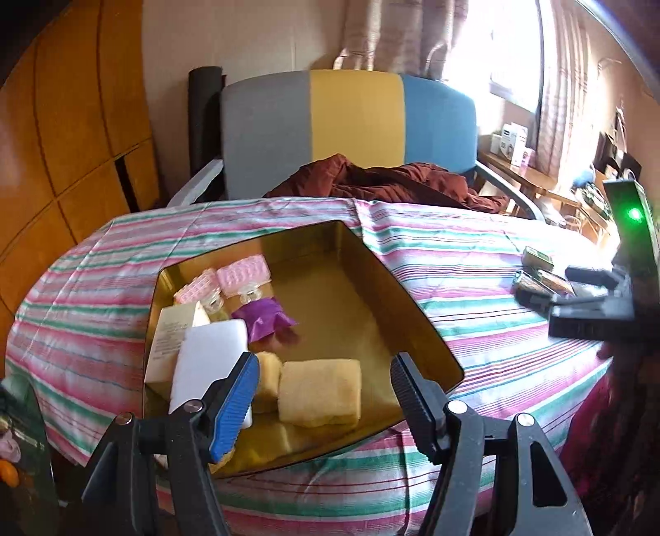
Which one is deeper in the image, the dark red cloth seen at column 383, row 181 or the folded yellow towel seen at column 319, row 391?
The dark red cloth.
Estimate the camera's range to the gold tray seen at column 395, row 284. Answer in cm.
27.4 centimeters.
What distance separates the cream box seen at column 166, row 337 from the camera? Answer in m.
0.218 meters.
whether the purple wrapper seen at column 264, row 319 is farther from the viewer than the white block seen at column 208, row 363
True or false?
True.
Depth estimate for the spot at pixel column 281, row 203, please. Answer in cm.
52.3 centimeters.
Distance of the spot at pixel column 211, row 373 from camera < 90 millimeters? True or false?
False.
